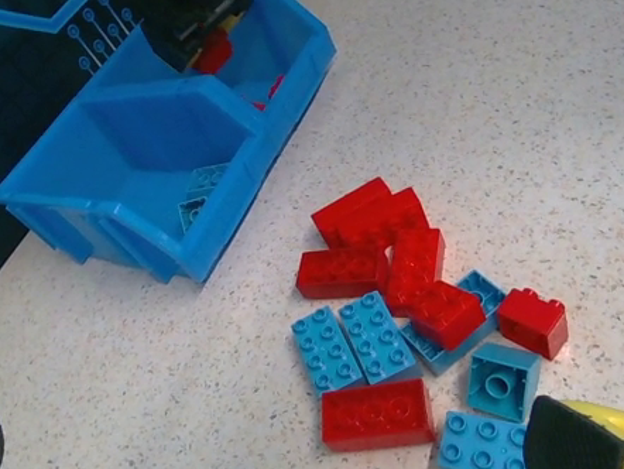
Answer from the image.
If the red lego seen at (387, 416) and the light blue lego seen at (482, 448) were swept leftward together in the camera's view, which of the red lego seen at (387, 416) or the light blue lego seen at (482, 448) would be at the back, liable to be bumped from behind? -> the light blue lego
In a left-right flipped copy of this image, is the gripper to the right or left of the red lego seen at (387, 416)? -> right
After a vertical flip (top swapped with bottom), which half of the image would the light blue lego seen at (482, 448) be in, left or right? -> right
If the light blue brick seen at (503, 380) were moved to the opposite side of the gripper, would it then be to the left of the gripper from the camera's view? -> yes
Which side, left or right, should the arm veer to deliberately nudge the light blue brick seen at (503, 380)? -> right
